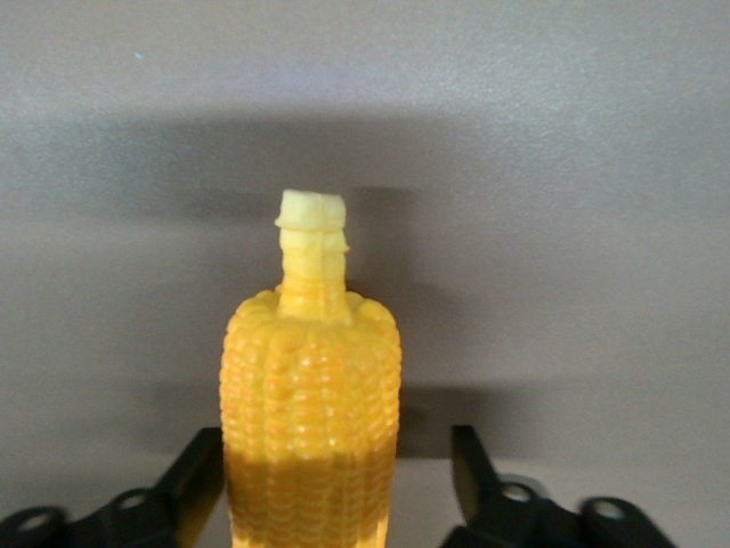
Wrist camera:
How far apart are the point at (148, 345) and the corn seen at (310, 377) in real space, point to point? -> From the point at (148, 345) to the corn seen at (310, 377) it is 8.0 cm.
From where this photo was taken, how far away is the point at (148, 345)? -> In camera coordinates, the point at (148, 345) has a depth of 15.7 cm.
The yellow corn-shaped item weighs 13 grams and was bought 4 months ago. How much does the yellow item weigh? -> It weighs 13 grams.
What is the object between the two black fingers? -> A toy corn cob
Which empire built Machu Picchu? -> The Inca Empire
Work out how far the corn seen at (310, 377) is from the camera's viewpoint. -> The camera is separated from the corn seen at (310, 377) by 10.9 cm.
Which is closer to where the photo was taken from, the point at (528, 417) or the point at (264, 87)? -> Comparing the point at (528, 417) with the point at (264, 87), the nearer to the camera is the point at (264, 87).
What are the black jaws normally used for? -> Gripping objects
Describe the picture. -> A yellow toy corn cob stands between two black gripper fingers against a plain grey surface.
